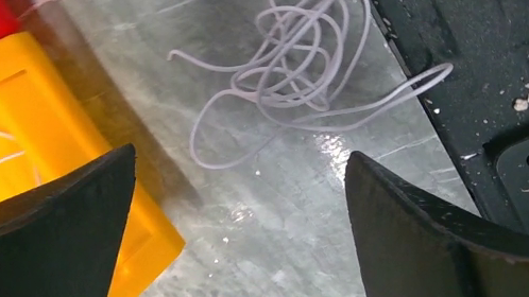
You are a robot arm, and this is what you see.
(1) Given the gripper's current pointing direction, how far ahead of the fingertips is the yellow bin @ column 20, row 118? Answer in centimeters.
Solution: 2.2 centimeters
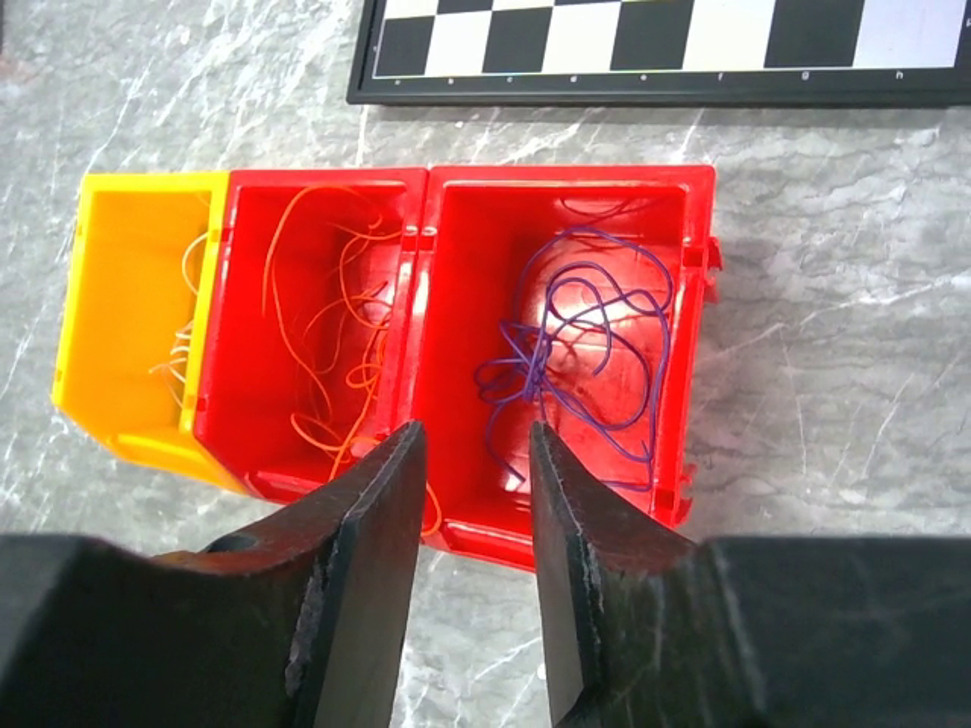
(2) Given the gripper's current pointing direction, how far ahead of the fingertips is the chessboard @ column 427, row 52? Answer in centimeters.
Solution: 27.0 centimeters
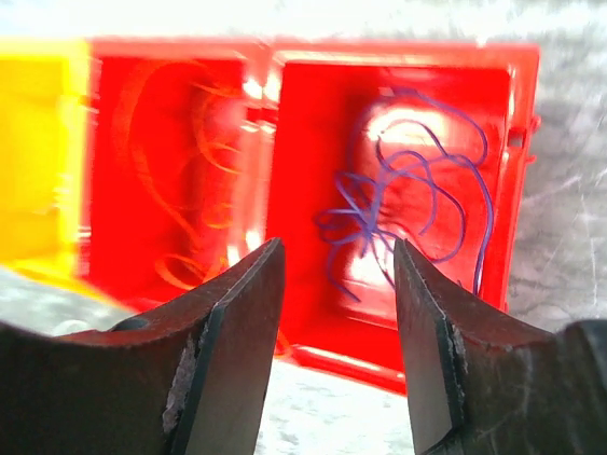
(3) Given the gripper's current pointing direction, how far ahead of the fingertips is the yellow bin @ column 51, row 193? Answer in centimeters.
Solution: 13.8 centimeters
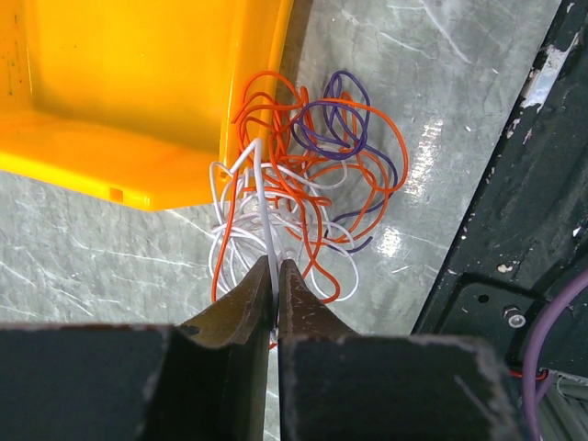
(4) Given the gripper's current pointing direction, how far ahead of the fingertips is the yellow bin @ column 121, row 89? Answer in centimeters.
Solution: 12.6 centimeters
